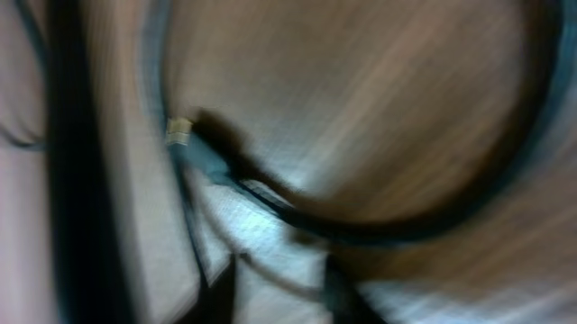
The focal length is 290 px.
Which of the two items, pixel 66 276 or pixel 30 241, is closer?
pixel 66 276

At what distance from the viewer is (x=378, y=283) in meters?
0.09

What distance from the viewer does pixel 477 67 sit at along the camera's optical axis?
62mm

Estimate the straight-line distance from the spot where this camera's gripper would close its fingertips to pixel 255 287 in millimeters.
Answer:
31

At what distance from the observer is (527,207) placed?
2.53 inches

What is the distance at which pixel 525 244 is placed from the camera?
0.07 metres

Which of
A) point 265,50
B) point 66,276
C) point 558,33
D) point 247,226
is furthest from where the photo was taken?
point 66,276

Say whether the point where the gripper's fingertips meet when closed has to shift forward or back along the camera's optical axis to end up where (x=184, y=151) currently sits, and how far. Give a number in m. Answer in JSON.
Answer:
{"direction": "forward", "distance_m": 0.018}

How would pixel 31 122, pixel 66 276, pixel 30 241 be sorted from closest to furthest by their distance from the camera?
1. pixel 31 122
2. pixel 66 276
3. pixel 30 241

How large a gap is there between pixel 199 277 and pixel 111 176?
0.07m

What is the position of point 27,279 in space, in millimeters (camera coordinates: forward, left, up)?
(301, 268, -123)

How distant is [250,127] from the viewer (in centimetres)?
9.8

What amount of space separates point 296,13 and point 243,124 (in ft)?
0.12

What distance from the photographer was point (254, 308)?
0.12 meters

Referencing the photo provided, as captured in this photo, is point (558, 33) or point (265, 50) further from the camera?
point (265, 50)

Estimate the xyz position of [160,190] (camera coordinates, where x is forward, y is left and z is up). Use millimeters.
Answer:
(134, 58, -13)

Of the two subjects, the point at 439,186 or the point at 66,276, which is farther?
the point at 66,276

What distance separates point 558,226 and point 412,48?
50 millimetres

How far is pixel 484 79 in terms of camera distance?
0.203 feet

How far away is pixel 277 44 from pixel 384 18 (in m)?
0.03

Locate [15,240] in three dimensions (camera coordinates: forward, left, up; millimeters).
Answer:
(283, 263, -78)

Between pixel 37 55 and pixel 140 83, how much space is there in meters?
0.09

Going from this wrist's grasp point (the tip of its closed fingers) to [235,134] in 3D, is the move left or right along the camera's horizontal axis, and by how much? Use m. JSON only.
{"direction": "left", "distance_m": 0.017}

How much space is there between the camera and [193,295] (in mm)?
145

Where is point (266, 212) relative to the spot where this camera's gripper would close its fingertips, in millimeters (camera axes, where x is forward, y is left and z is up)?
(10, 7, 16)

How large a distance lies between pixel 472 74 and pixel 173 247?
0.451 feet

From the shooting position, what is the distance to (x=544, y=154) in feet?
0.20
